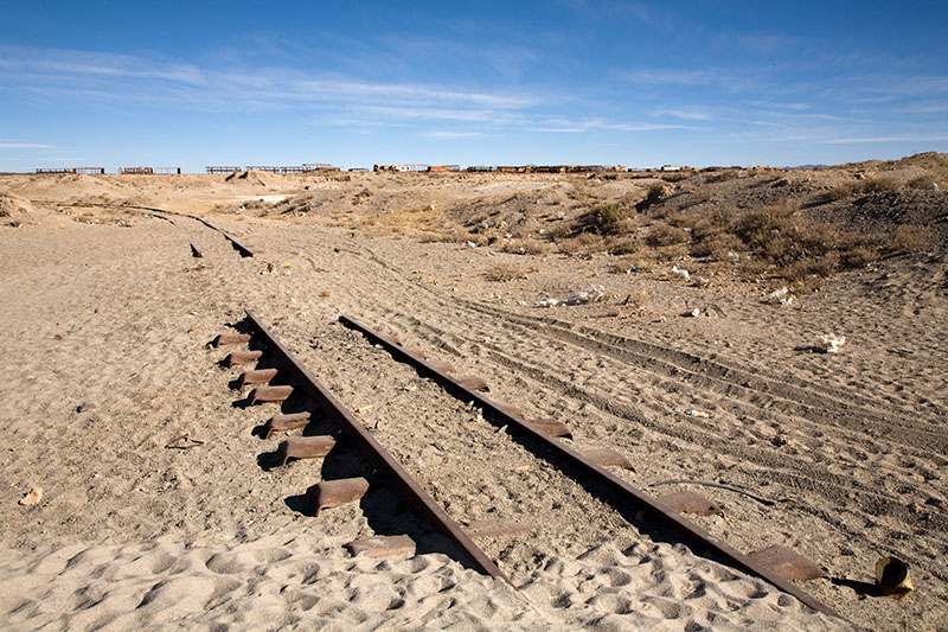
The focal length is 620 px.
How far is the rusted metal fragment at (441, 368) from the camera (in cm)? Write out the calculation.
Edge pixels: (429, 362), (457, 371)
Actual size ≈ 35.9 cm
Size in pixels = √((457 − 429)² + (371 − 362)²) = 29 px
Depth = focal length × actual size / size in pixels = 620 × 35.9 / 29 = 767.5 cm
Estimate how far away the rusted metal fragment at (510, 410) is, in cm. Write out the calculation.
Edge pixels: (493, 403), (523, 415)
Actual size ≈ 32.1 cm
Size in pixels = √((523 − 493)² + (415 − 403)²) = 32 px
Depth = focal length × actual size / size in pixels = 620 × 32.1 / 32 = 621.9 cm
